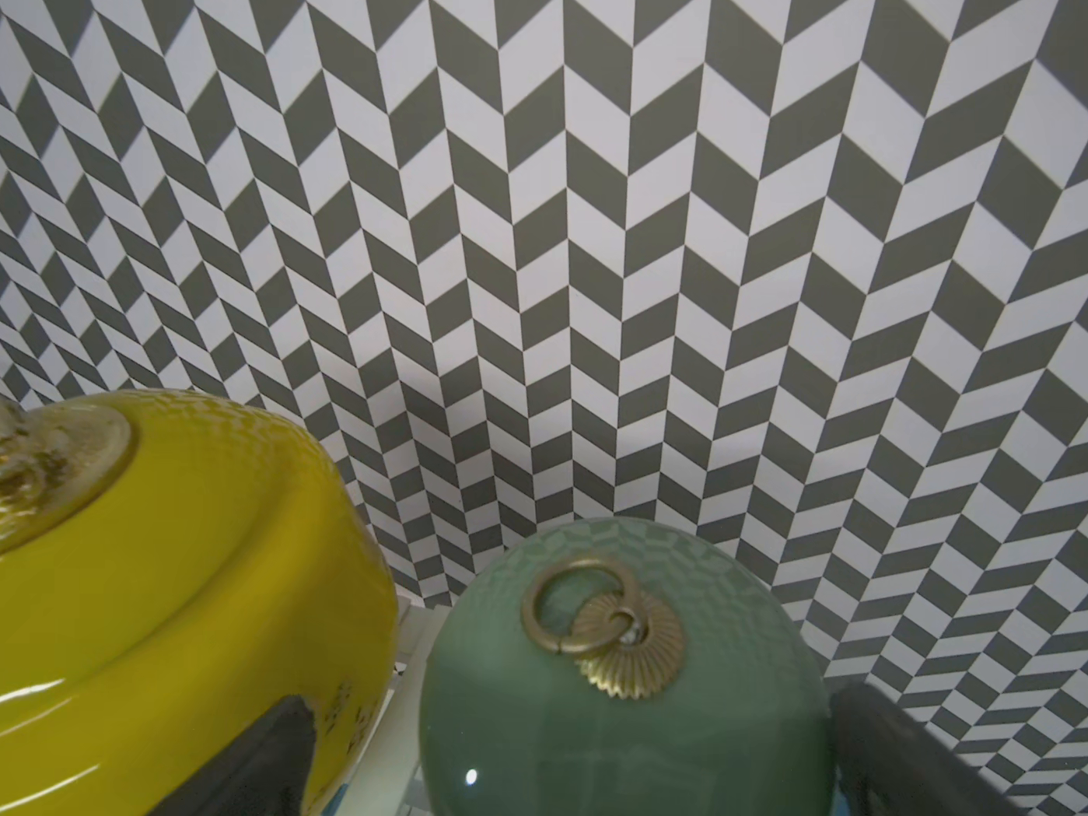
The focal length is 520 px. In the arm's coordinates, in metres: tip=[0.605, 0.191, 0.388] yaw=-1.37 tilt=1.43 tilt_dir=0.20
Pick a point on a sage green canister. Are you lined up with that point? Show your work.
Sage green canister: at (567, 768)
Spot straight below the gripper: (566, 711)
Offset right in the image ≈ -0.001 m
Offset up in the image ≈ -0.013 m
Image right, in the arm's axes = (cos(yaw), sin(yaw)) = (cos(-1.37), sin(-1.37)) = (0.199, -0.980)
Image up, in the arm's axes = (-sin(yaw), cos(yaw)) = (0.980, 0.199)
Move = offset right × image right + offset up × image up = -0.001 × (0.199, -0.980) + (-0.013) × (0.980, 0.199) = (-0.013, -0.002) m
Goal = tip + move = (0.605, 0.191) + (-0.013, -0.002) = (0.592, 0.189) m
Distance to move = √((-0.013)² + (-0.002)²) = 0.013 m
Lined up (within 0.02 m)? 0.013 < 0.02, so yes
